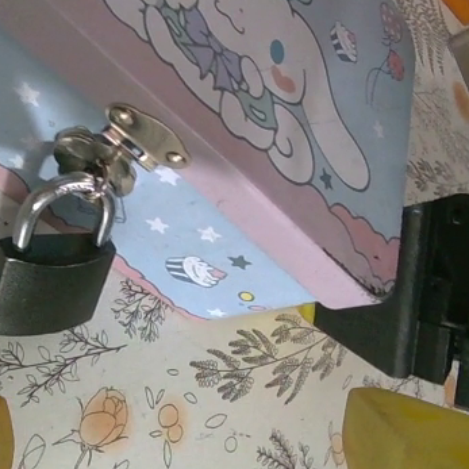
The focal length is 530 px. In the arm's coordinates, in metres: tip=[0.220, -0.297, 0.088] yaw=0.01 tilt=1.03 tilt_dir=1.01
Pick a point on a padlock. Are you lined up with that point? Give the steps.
Padlock: at (49, 284)
Where the gripper would land if it went straight down: (3, 421)
Error right in the picture ≈ -0.003 m
Error up in the picture ≈ 0.033 m
Picture right, in the arm's axes = (cos(yaw), sin(yaw)) = (cos(0.01), sin(0.01)) = (1.000, 0.010)
Picture up, in the arm's axes = (-sin(yaw), cos(yaw)) = (-0.010, 1.000)
Move = error right × picture right + error up × picture up = -0.003 × (1.000, 0.010) + 0.033 × (-0.010, 1.000) = (-0.003, 0.033) m
New position = tip + move = (0.220, -0.297) + (-0.003, 0.033) = (0.217, -0.264) m
Distance to move = √((-0.003)² + 0.033²) = 0.033 m
Lined up (within 0.02 m)? 0.033 ≥ 0.02, so no
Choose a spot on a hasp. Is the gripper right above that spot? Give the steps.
Hasp: at (137, 138)
Where the gripper would land if it went straight down: (3, 421)
Error right in the picture ≈ -0.004 m
Error up in the picture ≈ 0.059 m
Picture right, in the arm's axes = (cos(yaw), sin(yaw)) = (cos(0.01), sin(0.01)) = (1.000, 0.010)
Picture up, in the arm's axes = (-sin(yaw), cos(yaw)) = (-0.010, 1.000)
Move = error right × picture right + error up × picture up = -0.004 × (1.000, 0.010) + 0.059 × (-0.010, 1.000) = (-0.005, 0.059) m
New position = tip + move = (0.220, -0.297) + (-0.005, 0.059) = (0.215, -0.238) m
Distance to move = √((-0.005)² + 0.059²) = 0.059 m
Lined up (within 0.02 m)? 0.059 ≥ 0.02, so no
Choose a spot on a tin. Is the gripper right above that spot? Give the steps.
Tin: at (177, 23)
Where the gripper would land if it went straight down: (3, 421)
Error right in the picture ≈ -0.003 m
Error up in the picture ≈ 0.082 m
Picture right, in the arm's axes = (cos(yaw), sin(yaw)) = (cos(0.01), sin(0.01)) = (1.000, 0.010)
Picture up, in the arm's axes = (-sin(yaw), cos(yaw)) = (-0.010, 1.000)
Move = error right × picture right + error up × picture up = -0.003 × (1.000, 0.010) + 0.082 × (-0.010, 1.000) = (-0.004, 0.082) m
New position = tip + move = (0.220, -0.297) + (-0.004, 0.082) = (0.216, -0.215) m
Distance to move = √((-0.004)² + 0.082²) = 0.082 m
Lined up (within 0.02 m)? 0.082 ≥ 0.02, so no
